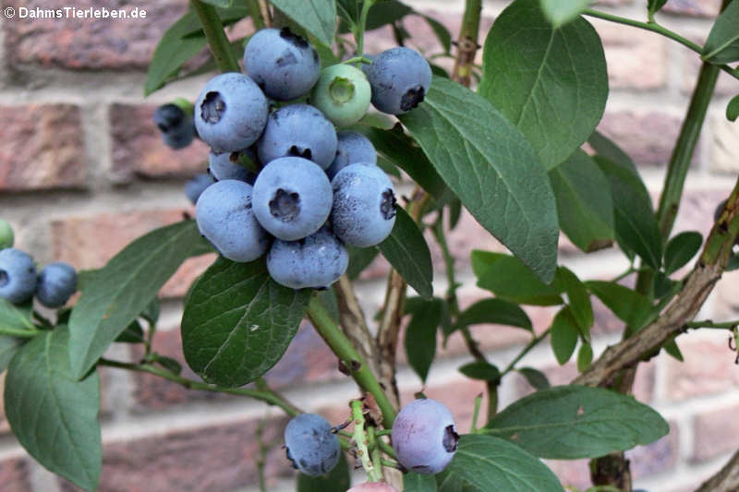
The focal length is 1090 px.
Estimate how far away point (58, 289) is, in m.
0.320
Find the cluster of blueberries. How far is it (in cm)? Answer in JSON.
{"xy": [296, 155], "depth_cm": 19.9}
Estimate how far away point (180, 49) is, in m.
0.309
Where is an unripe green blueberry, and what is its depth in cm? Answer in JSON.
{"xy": [342, 94], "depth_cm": 20.8}
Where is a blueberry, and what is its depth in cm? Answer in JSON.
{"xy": [292, 198], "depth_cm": 18.9}
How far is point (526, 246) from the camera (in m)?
0.219
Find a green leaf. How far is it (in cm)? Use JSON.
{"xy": [490, 172], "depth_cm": 22.1}
